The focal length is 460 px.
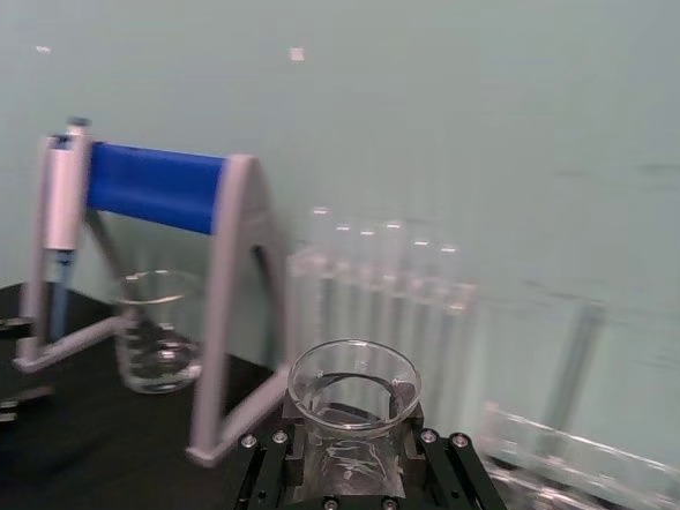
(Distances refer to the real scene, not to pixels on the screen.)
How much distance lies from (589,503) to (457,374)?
0.473 feet

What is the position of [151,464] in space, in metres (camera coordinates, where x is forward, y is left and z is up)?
(0.403, 0.170, -0.190)

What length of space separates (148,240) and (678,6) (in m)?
0.590

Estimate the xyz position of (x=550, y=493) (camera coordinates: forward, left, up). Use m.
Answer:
(0.382, -0.177, -0.201)

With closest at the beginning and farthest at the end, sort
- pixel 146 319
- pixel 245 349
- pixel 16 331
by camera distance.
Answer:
pixel 16 331 < pixel 146 319 < pixel 245 349

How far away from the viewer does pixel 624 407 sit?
0.366 meters

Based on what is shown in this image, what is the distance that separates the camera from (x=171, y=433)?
17.40 inches

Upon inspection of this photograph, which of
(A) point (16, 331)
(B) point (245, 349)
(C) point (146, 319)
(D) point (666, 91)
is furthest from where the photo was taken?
(B) point (245, 349)

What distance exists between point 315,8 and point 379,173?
0.156 metres

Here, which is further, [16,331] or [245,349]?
[245,349]

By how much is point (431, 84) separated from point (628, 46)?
0.134 metres

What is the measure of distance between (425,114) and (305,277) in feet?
0.571

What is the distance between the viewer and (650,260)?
1.076ft

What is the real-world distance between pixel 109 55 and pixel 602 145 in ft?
1.795

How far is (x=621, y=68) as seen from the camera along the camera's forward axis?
1.001ft

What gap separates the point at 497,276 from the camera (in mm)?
387

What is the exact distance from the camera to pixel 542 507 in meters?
0.371

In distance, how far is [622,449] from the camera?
14.77 inches

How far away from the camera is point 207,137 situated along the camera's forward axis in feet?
1.663

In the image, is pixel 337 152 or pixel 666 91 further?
pixel 337 152

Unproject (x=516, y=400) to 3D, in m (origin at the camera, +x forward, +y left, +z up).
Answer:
(0.410, -0.159, -0.132)

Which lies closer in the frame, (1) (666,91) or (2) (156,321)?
(1) (666,91)

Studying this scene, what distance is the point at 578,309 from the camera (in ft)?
1.187
